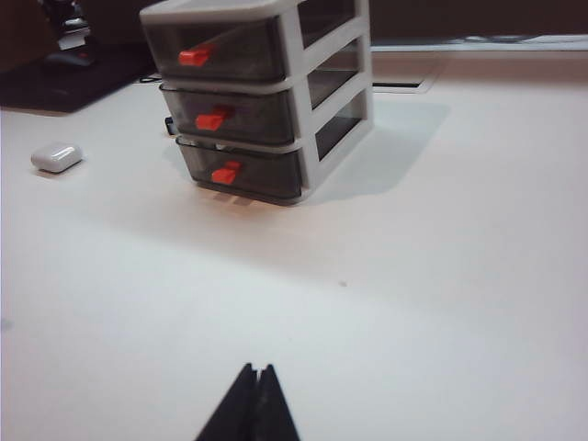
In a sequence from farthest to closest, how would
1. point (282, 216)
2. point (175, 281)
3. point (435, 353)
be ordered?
point (282, 216), point (175, 281), point (435, 353)

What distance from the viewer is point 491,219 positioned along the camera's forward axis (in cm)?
31.3

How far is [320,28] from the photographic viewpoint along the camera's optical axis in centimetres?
34.1

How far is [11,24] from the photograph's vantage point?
89.5 centimetres

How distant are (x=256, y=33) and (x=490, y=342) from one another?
0.763ft

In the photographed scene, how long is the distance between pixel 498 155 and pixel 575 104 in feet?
0.44

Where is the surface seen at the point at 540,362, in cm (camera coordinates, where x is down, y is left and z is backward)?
(7.5, -12.6, -22.0)

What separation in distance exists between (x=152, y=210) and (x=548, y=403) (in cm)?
33.3

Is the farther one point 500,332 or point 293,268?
point 293,268

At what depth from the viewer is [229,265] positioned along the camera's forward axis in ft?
1.03

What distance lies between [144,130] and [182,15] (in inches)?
11.16

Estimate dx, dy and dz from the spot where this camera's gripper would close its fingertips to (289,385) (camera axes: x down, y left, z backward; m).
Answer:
(0.054, -0.004, -0.134)

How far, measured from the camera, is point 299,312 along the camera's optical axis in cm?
26.9

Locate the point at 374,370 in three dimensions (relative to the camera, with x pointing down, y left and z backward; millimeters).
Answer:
(83, -41, -229)

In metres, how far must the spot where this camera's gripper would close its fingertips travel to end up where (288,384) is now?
0.14

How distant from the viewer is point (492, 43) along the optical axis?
606 millimetres

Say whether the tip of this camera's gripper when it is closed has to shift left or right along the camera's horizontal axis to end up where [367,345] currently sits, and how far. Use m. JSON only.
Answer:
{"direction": "right", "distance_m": 0.049}

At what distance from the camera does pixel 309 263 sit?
304 millimetres

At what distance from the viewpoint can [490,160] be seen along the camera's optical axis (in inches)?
14.73

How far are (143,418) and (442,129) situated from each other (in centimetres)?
36.9

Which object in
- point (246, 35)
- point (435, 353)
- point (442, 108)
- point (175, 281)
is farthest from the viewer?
point (442, 108)

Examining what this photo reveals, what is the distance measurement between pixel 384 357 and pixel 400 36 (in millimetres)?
523

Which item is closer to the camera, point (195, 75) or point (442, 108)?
point (195, 75)

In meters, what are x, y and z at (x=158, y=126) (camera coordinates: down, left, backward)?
(-0.121, 0.183, -0.545)

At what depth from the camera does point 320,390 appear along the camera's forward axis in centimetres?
22.5

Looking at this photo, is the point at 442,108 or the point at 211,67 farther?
the point at 442,108

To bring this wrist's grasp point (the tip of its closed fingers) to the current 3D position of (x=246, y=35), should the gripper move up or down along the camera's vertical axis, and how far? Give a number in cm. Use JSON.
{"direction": "up", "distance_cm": 15.6}
